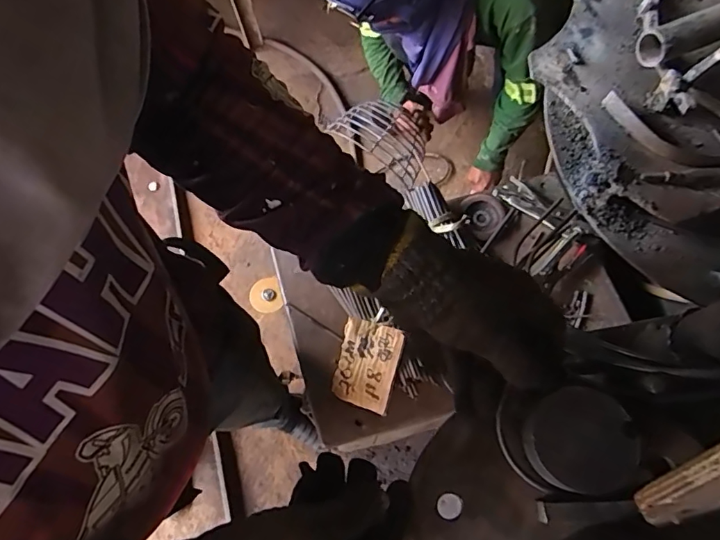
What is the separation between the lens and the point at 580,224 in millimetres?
804

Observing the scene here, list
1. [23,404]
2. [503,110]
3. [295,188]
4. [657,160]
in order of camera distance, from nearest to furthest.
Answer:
1. [23,404]
2. [295,188]
3. [657,160]
4. [503,110]

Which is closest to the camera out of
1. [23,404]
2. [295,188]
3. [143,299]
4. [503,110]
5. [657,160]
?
[23,404]

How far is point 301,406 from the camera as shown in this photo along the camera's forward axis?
114.9cm

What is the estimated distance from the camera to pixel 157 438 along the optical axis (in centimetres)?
28.7

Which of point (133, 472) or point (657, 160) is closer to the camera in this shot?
point (133, 472)

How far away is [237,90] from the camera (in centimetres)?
31.3

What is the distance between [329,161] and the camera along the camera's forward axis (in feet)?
1.08

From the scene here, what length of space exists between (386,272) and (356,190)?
2.22 inches

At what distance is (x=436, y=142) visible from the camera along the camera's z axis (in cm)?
148.7

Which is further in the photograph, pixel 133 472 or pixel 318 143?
pixel 318 143

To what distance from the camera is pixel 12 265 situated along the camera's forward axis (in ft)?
0.54

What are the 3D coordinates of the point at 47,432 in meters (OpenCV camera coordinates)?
(-0.148, 0.077, 0.230)

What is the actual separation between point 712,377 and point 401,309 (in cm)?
23.0

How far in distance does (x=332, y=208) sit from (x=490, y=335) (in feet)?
0.44

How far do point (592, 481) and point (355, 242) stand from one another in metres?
0.23

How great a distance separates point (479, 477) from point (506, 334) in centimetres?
11.3

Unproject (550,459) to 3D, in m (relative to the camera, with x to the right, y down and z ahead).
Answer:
(0.131, 0.130, 0.341)

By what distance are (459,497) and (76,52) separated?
1.149 feet

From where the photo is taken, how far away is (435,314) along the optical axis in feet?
1.07

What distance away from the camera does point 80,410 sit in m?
0.24

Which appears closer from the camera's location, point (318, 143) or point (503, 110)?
point (318, 143)

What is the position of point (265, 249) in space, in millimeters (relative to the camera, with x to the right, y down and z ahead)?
(-257, -56, 1361)
